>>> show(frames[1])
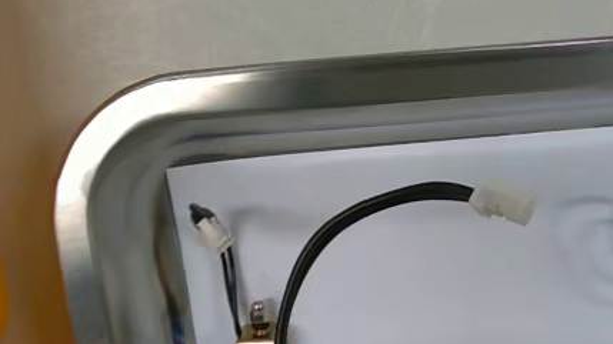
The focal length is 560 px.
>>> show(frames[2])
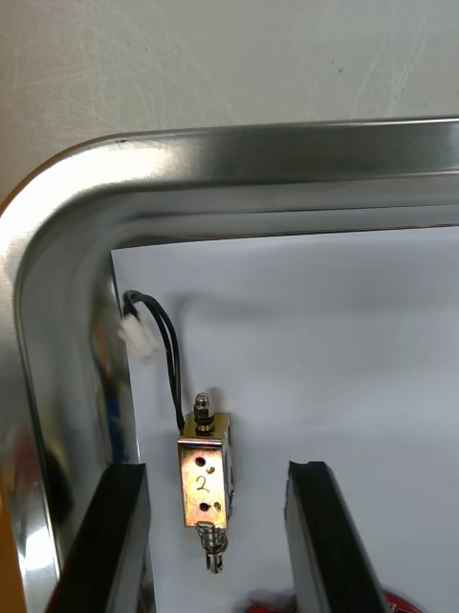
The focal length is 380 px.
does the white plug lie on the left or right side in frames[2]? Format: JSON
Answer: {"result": "left"}
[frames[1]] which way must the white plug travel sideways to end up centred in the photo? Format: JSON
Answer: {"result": "left"}
